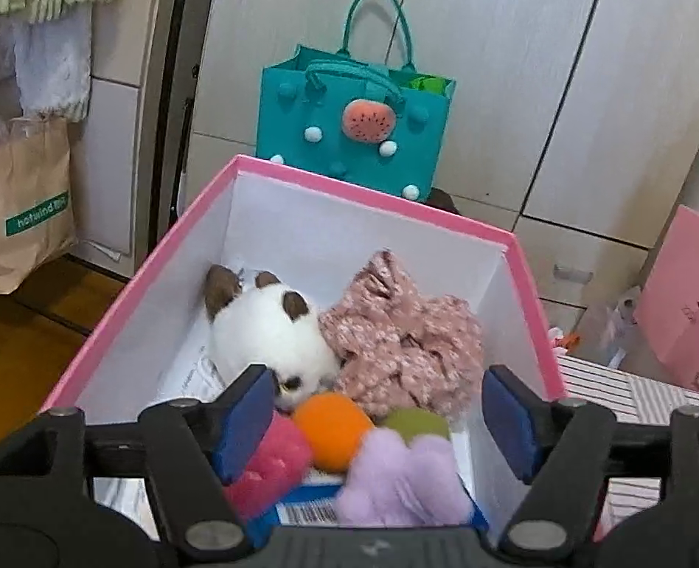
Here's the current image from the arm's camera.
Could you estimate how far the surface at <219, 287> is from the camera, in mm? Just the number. 368
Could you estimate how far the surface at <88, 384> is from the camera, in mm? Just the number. 195
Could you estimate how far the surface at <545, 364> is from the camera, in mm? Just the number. 269
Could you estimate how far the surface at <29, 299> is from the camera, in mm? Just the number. 1215
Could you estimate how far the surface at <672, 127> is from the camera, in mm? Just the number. 972
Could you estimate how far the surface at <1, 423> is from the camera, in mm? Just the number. 939
